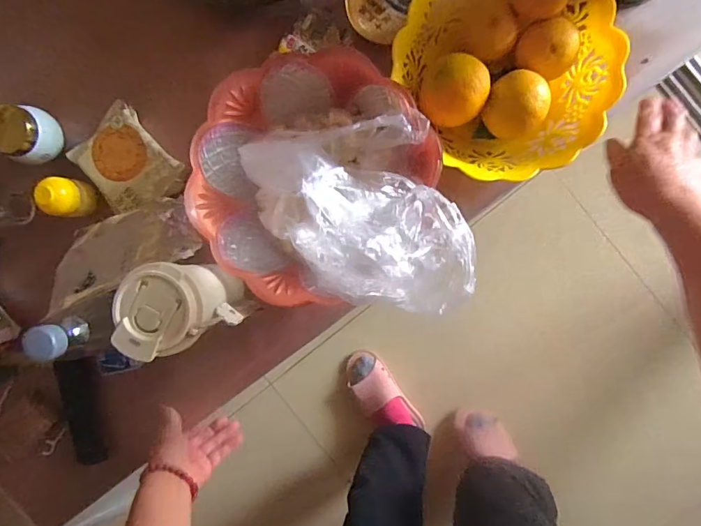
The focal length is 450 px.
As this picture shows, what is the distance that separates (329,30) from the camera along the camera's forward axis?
559mm

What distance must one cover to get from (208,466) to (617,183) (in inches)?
22.91

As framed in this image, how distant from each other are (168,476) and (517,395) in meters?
0.808

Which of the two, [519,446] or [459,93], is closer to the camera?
[459,93]

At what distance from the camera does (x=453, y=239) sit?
387mm

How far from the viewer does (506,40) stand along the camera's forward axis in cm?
51.8

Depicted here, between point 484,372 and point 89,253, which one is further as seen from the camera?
point 484,372

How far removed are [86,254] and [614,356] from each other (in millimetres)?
954

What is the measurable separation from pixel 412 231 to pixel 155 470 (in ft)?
1.307

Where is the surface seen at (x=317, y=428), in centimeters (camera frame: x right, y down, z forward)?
(-8.3, 40.5, 111.0)

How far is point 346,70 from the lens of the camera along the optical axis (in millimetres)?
481

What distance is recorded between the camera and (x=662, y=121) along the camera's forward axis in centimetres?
48.8

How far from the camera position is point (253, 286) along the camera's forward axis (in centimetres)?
49.8

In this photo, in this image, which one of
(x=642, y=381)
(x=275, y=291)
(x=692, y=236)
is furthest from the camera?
(x=642, y=381)

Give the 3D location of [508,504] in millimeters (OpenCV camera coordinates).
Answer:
(196, 299, 572)

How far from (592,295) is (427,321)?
355 mm

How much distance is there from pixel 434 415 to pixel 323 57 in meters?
0.895

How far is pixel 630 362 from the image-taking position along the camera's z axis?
35.84 inches

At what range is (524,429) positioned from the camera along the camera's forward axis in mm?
1045

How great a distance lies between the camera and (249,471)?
1.248m

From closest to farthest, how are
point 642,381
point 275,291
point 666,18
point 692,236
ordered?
1. point 692,236
2. point 275,291
3. point 666,18
4. point 642,381

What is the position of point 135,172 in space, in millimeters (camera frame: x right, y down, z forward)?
(-271, -114, 563)
